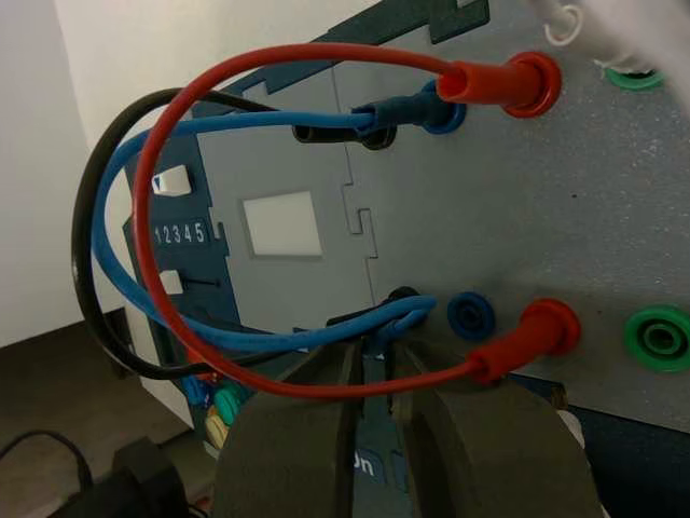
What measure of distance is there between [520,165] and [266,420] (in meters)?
0.080

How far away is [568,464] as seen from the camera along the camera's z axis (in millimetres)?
69

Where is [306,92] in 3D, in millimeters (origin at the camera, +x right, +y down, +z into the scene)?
(-13, -56, 155)

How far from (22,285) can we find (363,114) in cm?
65.5

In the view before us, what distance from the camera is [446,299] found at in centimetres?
13.4

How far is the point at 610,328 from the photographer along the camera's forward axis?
4.00 inches

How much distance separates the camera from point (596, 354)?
105mm

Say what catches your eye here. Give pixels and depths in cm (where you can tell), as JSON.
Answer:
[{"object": "empty blue socket", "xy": [471, 315], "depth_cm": 12.7}, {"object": "grey socket panel", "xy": [585, 199], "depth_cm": 9.9}, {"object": "blue wire", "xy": [252, 341]}]

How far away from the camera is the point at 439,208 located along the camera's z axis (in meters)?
0.128

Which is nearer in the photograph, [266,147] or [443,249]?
[443,249]

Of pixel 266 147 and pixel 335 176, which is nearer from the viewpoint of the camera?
pixel 335 176

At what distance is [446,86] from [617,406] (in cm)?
8.1

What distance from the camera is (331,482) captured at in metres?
0.068

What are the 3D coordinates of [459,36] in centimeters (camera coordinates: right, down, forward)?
(2.8, -5.5, 11.2)

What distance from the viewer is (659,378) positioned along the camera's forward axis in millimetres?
97

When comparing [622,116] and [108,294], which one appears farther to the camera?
[108,294]

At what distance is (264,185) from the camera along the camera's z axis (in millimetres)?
188

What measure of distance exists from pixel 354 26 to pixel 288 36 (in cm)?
16.6
